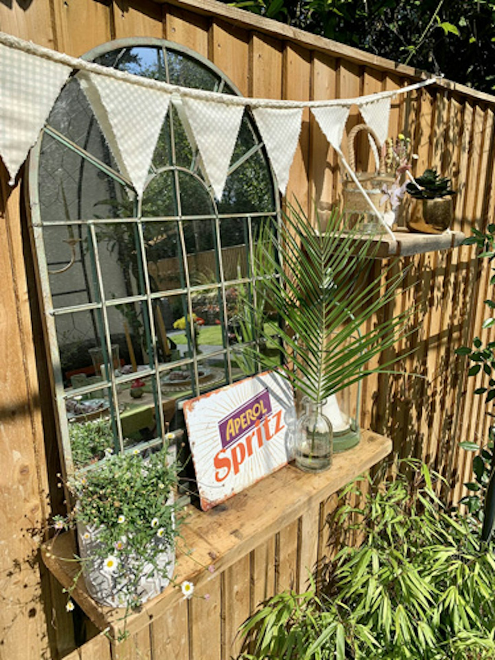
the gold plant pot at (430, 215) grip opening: 0.12 metres.
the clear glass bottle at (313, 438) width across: 0.08 metres.
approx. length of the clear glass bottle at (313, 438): 0.15 metres.
